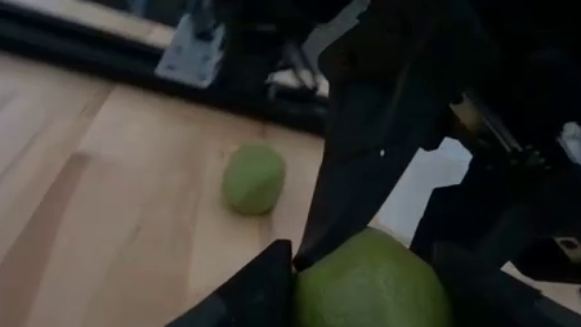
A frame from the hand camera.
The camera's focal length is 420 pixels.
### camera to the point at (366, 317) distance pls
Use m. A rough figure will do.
0.08m.

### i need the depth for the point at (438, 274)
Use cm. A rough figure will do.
9cm.

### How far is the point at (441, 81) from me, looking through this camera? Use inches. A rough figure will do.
5in.

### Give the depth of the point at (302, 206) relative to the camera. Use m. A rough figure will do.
0.35m.

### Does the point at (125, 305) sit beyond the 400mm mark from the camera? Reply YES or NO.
NO.

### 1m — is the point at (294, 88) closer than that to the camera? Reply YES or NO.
YES.

